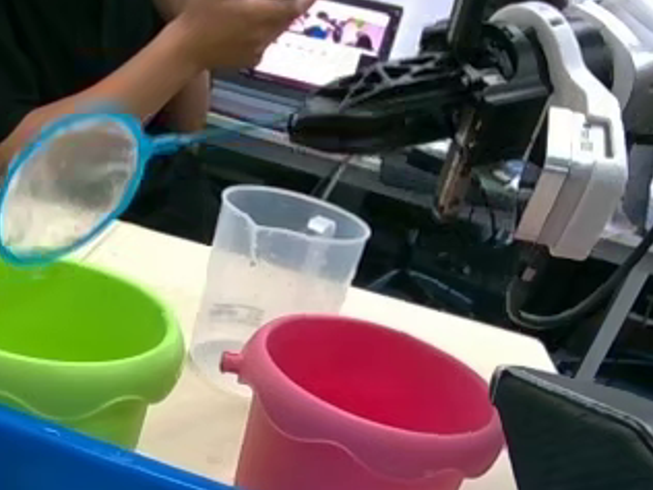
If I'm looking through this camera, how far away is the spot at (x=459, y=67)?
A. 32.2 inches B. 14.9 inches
B.
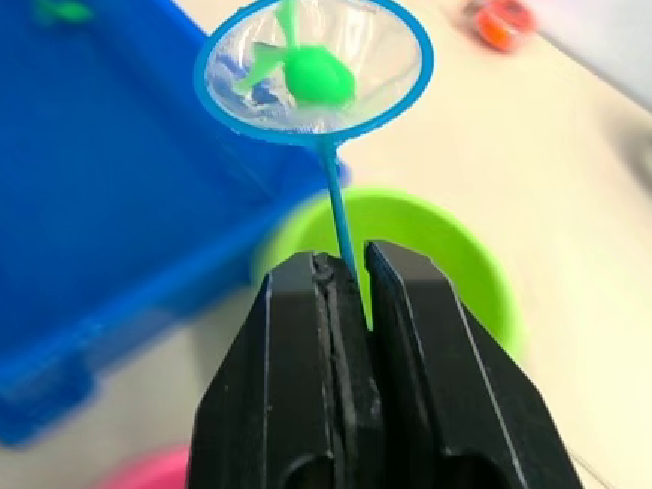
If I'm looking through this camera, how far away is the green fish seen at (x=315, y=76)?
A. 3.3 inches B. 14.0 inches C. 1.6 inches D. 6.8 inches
D.
